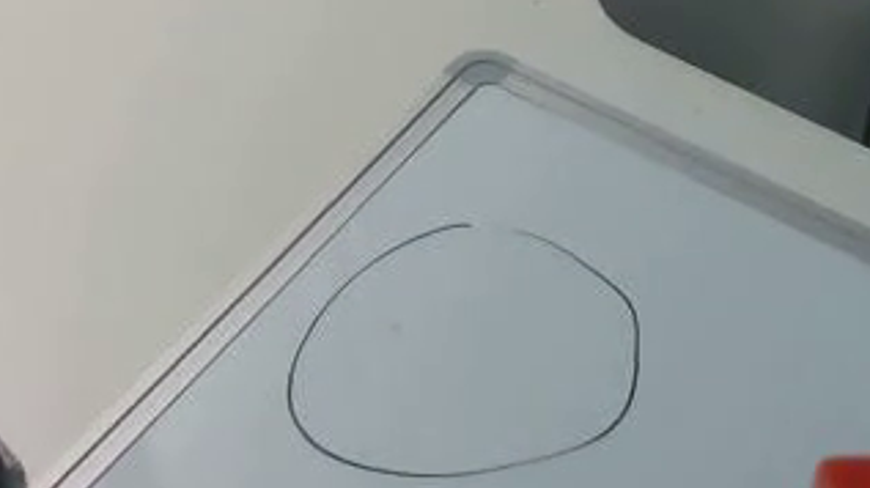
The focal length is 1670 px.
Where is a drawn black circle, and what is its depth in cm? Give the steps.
Pixel: (465, 349)
Edge pixels: (295, 350), (640, 350)
Span in the image = 640 - 295 = 345 px
Actual span ≈ 13.3 cm
Distance from the camera = focal length * actual span / span in the image = 1670 * 13.3 / 345 = 64.4 cm
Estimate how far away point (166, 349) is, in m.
0.646
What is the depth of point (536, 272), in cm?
66.7
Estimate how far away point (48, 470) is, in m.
0.611
